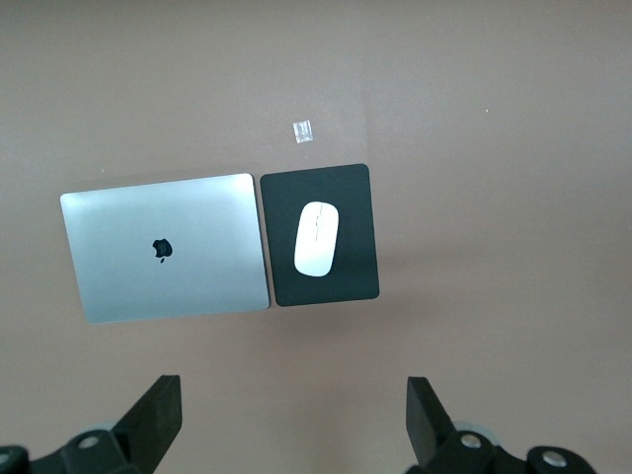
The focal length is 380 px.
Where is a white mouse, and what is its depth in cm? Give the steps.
Pixel: (317, 232)
Opposite edges: (311, 276), (321, 202)
Apparent span = sqrt((321 - 311)^2 + (276 - 202)^2) = 75 px
Physical span: about 11.3 cm
Distance from the camera = focal length * physical span / apparent span = 380 * 11.3 / 75 = 57.3 cm
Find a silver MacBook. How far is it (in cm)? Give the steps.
Pixel: (163, 249)
Opposite edges: (73, 261), (261, 240)
Apparent span = sqrt((261 - 73)^2 + (261 - 240)^2) = 189 px
Physical span: about 30.6 cm
Distance from the camera = focal length * physical span / apparent span = 380 * 30.6 / 189 = 61.5 cm
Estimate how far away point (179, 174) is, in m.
0.579
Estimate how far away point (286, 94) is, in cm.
55.2
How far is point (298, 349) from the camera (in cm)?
61.7
